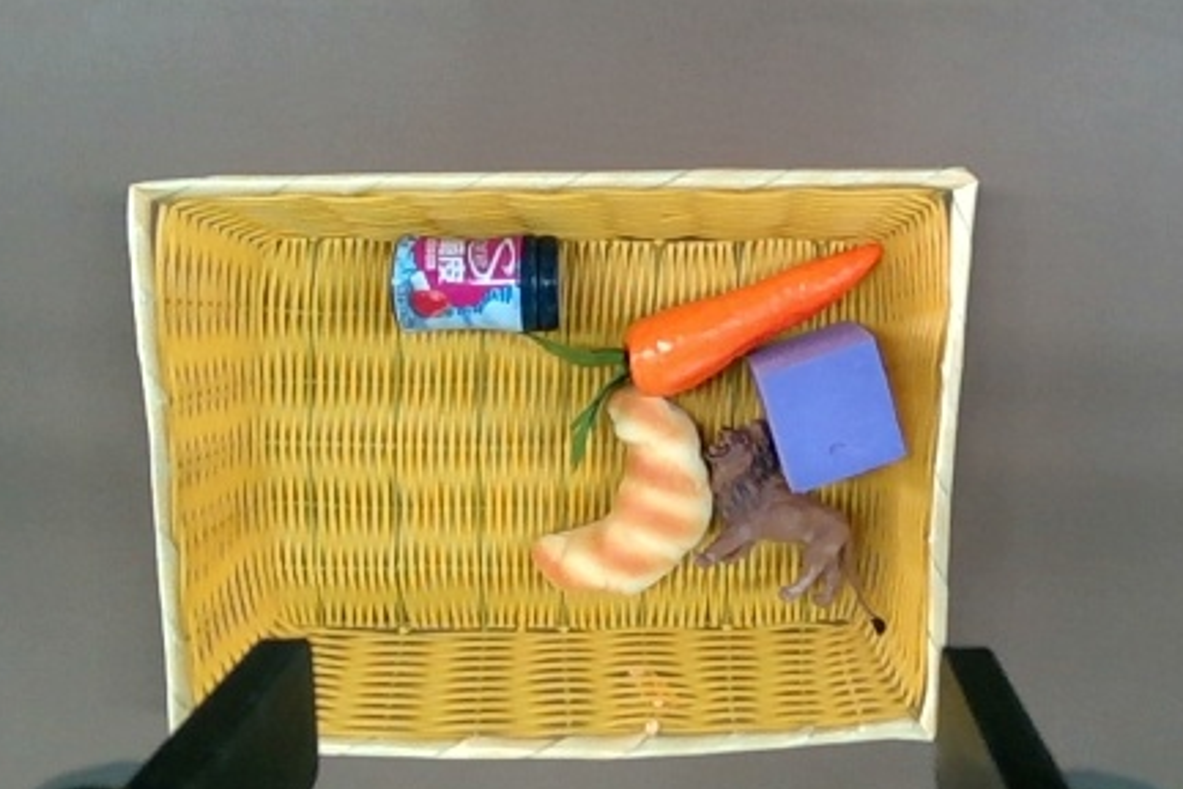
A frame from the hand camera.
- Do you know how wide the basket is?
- 38.4 centimeters
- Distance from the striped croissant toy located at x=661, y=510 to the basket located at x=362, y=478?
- 16.3 centimeters
